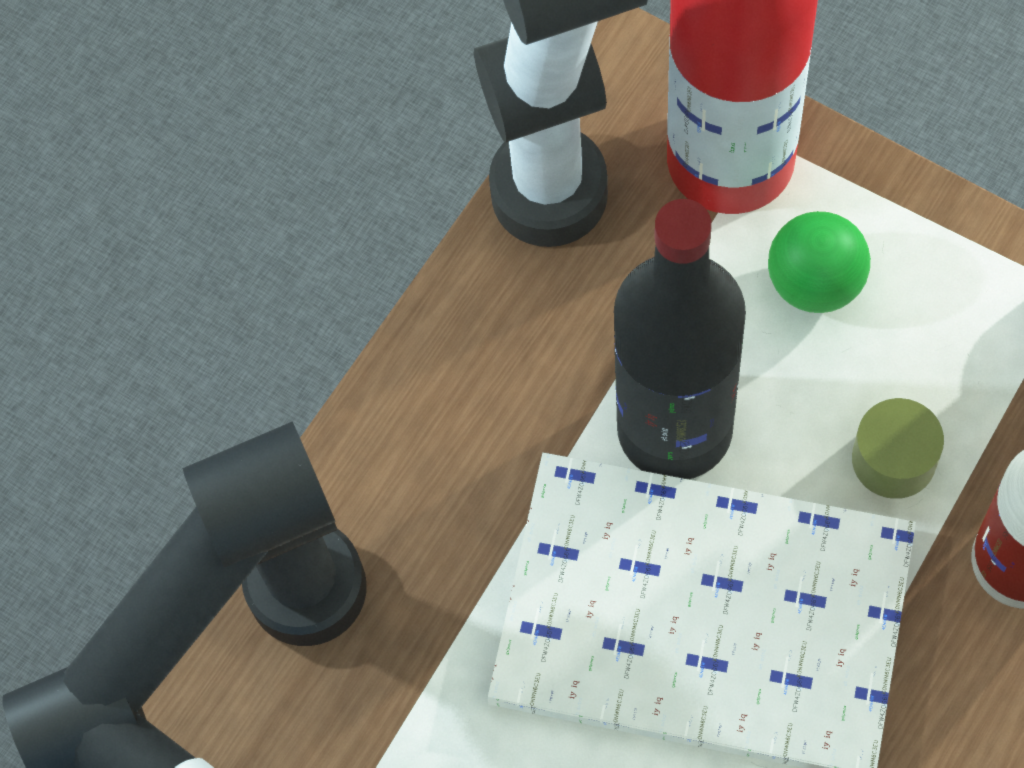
1. How far off is the book at <704, 615> from whoever took this picture?
4.5 ft or so.
2. What's the distance to the spot at pixel <986, 182> from the camera position?
Looks like 7.3 ft.
3. Need the closer of the ball at <819, 262> and the spot at pixel <815, 89> to the camera.
The ball at <819, 262>, I think.
4. Camera-to-bottle at <678, 350> range?
It's roughly 4.1 ft from the lens.
5. Estimate the real-world distance between the ball at <819, 262> and the cylinder at <897, 448>.
roughly 0.4 ft
6. What depth does the camera see the spot at pixel <389, 284> at?
It's about 7.2 ft away.
